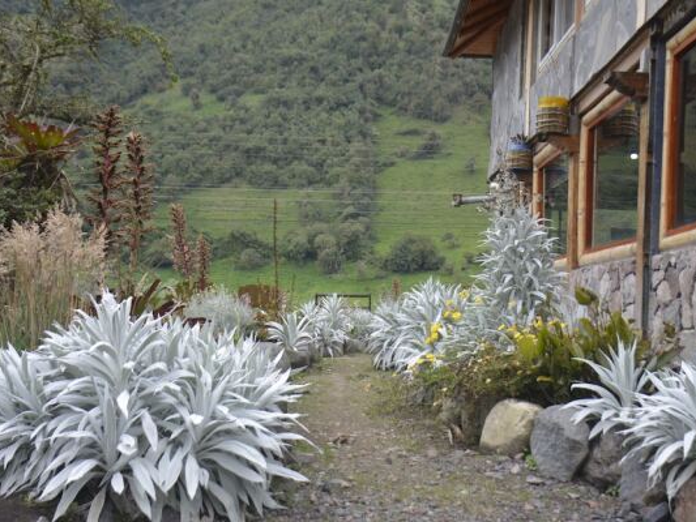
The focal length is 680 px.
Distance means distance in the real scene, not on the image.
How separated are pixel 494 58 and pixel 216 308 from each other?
8273 mm

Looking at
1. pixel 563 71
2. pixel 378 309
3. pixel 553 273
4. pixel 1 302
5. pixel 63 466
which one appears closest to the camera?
pixel 63 466

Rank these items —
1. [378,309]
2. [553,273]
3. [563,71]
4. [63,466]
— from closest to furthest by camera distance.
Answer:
[63,466]
[553,273]
[563,71]
[378,309]

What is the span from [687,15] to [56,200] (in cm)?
573

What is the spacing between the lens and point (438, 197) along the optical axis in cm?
3664

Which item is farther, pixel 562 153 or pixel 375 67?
pixel 375 67

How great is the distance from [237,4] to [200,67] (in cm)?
1060

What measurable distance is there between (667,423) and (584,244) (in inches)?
166

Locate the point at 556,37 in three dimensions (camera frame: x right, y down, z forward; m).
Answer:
(2.44, -2.62, 7.85)

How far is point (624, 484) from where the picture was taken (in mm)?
3141

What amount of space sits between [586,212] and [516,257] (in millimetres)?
2144

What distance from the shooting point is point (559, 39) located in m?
7.73

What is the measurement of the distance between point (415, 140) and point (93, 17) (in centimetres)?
3198

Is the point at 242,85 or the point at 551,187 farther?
the point at 242,85

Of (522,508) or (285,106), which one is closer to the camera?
(522,508)

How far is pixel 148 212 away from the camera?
5.15 m

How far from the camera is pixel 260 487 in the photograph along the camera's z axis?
3015mm

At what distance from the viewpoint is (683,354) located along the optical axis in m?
4.47

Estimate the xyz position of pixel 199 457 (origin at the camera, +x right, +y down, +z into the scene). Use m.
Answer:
(-0.63, 0.84, 2.91)

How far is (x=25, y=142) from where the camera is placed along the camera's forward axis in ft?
21.9

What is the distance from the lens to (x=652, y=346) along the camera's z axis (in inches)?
178

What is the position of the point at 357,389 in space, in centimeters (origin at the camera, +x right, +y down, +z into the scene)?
(8, 117, 617)

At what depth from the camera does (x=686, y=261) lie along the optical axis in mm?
4499
